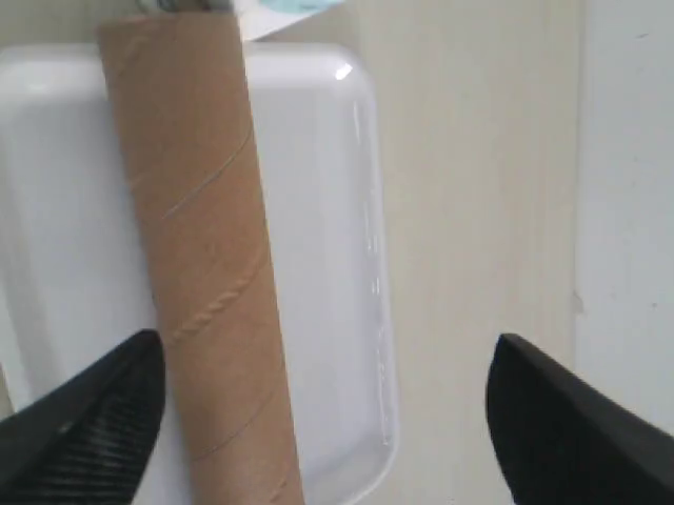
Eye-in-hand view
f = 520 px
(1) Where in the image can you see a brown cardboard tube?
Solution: <201, 233>
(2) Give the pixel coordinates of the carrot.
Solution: I can't answer that: there isn't a carrot in the photo.
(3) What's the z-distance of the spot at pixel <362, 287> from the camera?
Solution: Roughly 30.3 cm.
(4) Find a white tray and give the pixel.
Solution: <328, 210>
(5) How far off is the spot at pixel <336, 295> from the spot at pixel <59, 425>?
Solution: Roughly 22.0 cm.
